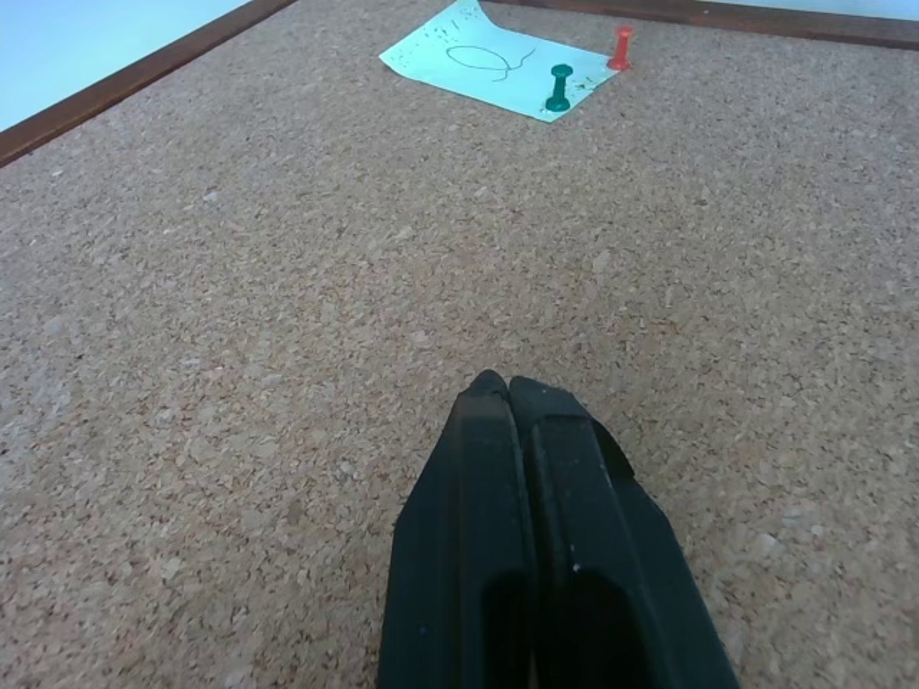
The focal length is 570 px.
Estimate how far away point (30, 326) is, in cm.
13.3
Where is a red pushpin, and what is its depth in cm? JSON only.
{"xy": [621, 49], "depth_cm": 19.2}
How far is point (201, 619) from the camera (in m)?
0.09
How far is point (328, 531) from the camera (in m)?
0.10
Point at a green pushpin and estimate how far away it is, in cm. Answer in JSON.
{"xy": [559, 89], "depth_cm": 17.9}
